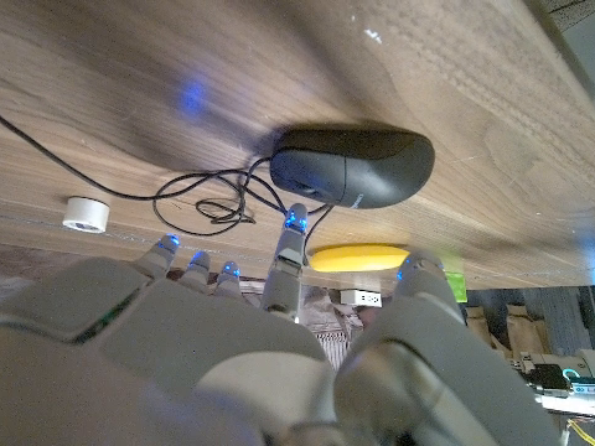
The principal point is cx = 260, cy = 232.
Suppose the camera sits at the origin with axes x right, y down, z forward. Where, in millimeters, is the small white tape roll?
[-183, -21, 293]

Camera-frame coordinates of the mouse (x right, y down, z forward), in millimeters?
[54, -35, 161]

